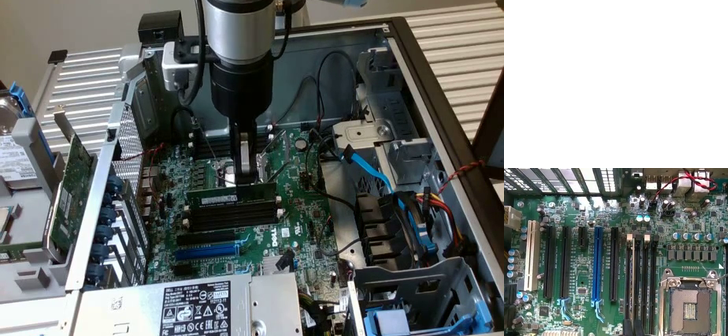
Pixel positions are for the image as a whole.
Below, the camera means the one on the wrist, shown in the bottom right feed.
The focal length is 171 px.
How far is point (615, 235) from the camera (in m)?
0.213
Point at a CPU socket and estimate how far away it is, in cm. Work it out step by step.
Pixel: (690, 308)
Opposite edges: (659, 306), (721, 308)
Span in the image = √((721 − 659)² + (308 − 306)²) = 62 px
Physical span ≈ 7.7 cm
Distance from the camera = focal length × physical span ÷ span in the image = 171 × 7.7 ÷ 62 = 21.2 cm
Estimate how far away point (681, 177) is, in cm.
16.4
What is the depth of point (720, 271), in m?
0.213
